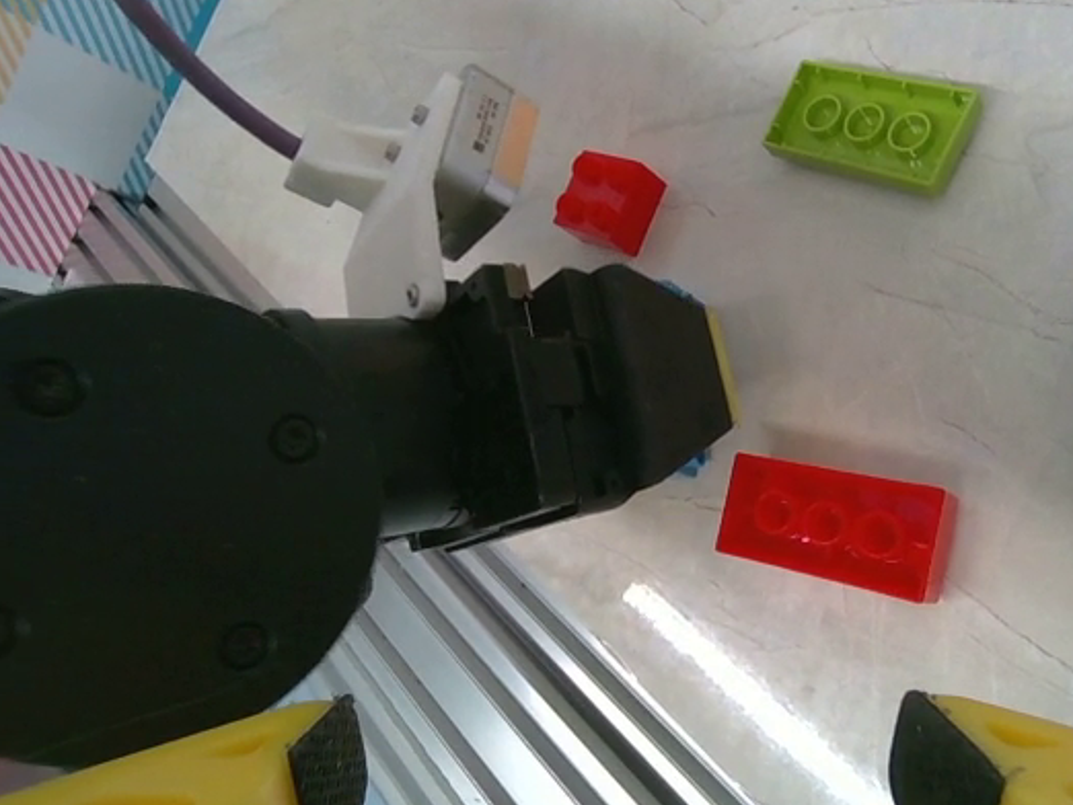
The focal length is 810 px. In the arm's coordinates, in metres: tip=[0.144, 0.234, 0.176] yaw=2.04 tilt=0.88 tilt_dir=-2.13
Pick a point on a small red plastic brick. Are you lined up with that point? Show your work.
Small red plastic brick: at (843, 526)
Where the gripper would land if it went straight down: (938, 684)
Error right in the picture ~ -0.017 m
Error up in the picture ~ 0.044 m
Picture right, in the arm's axes = (cos(yaw), sin(yaw)) = (cos(2.04), sin(2.04)) = (-0.452, 0.892)
Picture up, in the arm's axes = (-sin(yaw), cos(yaw)) = (-0.892, -0.452)
Move = error right * picture right + error up * picture up = -0.017 * (-0.452, 0.892) + 0.044 * (-0.892, -0.452) = (-0.032, -0.035) m
Target = tip + move = (0.144, 0.234) + (-0.032, -0.035) = (0.112, 0.199) m
Distance to move = sqrt((-0.032)**2 + (-0.035)**2) = 0.047 m
Lined up (within 0.02 m)? 0.047 >= 0.02, so no
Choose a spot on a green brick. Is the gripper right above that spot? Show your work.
Green brick: at (895, 130)
Where the gripper would land if it went straight down: (938, 684)
Error right in the picture ~ 0.009 m, ignoring height (the point only appears left of the landing spot because of the viewpoint)
Error up in the picture ~ 0.168 m
Picture right, in the arm's axes = (cos(yaw), sin(yaw)) = (cos(2.04), sin(2.04)) = (-0.452, 0.892)
Picture up, in the arm's axes = (-sin(yaw), cos(yaw)) = (-0.892, -0.452)
Move = error right * picture right + error up * picture up = 0.009 * (-0.452, 0.892) + 0.168 * (-0.892, -0.452) = (-0.154, -0.068) m
Target = tip + move = (0.144, 0.234) + (-0.154, -0.068) = (-0.010, 0.166) m
Distance to move = sqrt((-0.154)**2 + (-0.068)**2) = 0.168 m
Lined up (within 0.02 m)? 0.168 >= 0.02, so no
